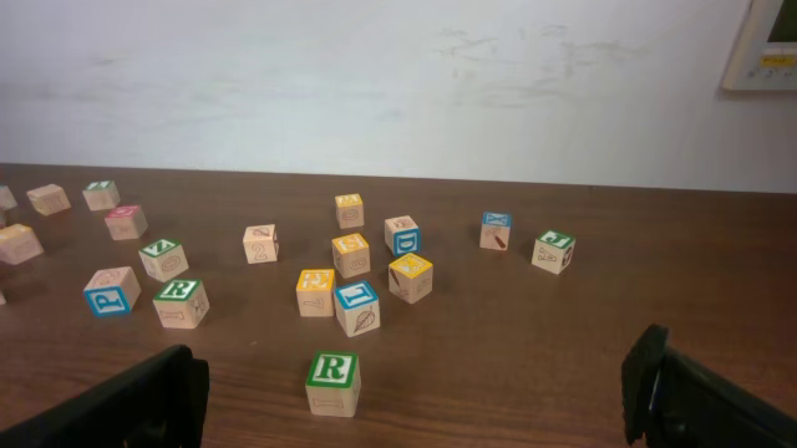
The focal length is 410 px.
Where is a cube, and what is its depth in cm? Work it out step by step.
Location: (181, 299)
Edge pixels: (181, 280), (181, 327)
Span in the image = 327 - 280 = 47 px
True span ≈ 4.1 cm
Distance = focal length · true span / span in the image = 410 · 4.1 / 47 = 35.8 cm
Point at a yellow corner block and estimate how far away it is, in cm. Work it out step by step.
Location: (316, 279)
Edge pixels: (299, 280), (334, 280)
Span in the image = 334 - 299 = 35 px
True span ≈ 3.1 cm
Distance = focal length · true span / span in the image = 410 · 3.1 / 35 = 36.3 cm
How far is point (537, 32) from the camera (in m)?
0.508
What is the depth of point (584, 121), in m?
0.554
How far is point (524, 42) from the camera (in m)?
0.516
